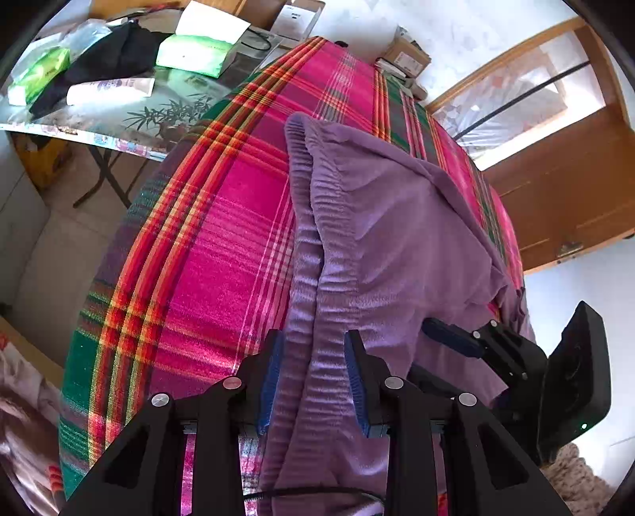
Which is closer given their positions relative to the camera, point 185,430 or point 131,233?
point 185,430

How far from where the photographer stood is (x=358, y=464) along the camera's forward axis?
4.42 inches

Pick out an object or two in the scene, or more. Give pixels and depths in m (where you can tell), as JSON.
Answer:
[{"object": "ribbed elastic waistband", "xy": [306, 222], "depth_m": 0.148}, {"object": "purple fleece garment", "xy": [389, 230], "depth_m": 0.176}, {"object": "wooden door", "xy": [564, 167]}, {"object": "pink plaid blanket", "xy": [222, 246], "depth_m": 0.126}, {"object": "folding table", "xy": [159, 119], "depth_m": 0.235}]

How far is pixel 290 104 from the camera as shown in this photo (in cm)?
19.0

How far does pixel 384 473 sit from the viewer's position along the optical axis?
11.7 cm

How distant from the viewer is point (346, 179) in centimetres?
17.3

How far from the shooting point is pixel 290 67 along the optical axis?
0.214m

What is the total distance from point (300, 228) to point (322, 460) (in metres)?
0.138

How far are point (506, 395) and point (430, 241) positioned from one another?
164mm

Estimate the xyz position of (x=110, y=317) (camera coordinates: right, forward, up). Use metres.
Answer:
(-0.099, 0.085, -0.022)

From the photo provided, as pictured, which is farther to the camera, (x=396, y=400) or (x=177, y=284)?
(x=177, y=284)

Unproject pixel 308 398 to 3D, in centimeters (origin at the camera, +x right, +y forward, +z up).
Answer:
(-0.4, 11.5, -6.6)

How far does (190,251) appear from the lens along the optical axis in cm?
11.6

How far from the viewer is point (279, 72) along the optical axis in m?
0.200

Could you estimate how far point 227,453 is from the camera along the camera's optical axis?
4.8 centimetres

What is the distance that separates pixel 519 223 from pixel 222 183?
1.604 metres

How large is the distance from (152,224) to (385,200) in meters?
0.166

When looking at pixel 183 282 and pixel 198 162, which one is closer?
pixel 183 282
